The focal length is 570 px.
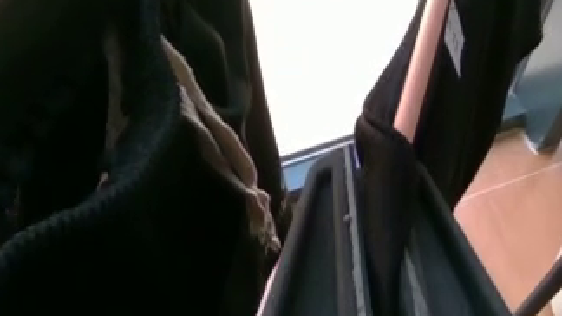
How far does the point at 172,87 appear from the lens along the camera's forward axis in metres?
0.22

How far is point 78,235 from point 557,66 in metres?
1.25

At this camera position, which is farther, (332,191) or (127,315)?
(127,315)

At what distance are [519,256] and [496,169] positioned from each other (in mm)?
235

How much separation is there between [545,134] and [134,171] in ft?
4.27

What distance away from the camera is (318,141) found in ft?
4.63

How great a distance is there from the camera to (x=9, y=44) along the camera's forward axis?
20.8 cm

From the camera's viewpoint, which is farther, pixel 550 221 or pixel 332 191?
pixel 550 221

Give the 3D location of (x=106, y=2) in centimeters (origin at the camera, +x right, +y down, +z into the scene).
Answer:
(-6.7, -6.0, 22.8)

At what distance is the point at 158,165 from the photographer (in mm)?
209

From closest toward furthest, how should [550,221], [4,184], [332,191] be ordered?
[332,191] < [4,184] < [550,221]

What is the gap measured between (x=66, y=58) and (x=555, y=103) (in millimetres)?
1237

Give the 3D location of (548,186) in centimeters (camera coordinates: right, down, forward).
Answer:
(64.0, 6.8, 129.1)

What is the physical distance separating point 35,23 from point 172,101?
5.5 cm

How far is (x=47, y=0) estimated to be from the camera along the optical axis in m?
0.21

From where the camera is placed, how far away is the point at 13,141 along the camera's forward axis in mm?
211

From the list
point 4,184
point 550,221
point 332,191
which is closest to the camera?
point 332,191

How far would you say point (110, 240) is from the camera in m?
0.19

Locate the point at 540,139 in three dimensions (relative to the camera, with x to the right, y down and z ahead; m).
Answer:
(0.630, -0.045, 1.323)

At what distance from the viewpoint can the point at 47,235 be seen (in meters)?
0.15

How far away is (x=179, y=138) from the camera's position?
229 mm

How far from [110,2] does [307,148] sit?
1.18 metres

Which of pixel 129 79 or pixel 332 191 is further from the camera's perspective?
pixel 129 79
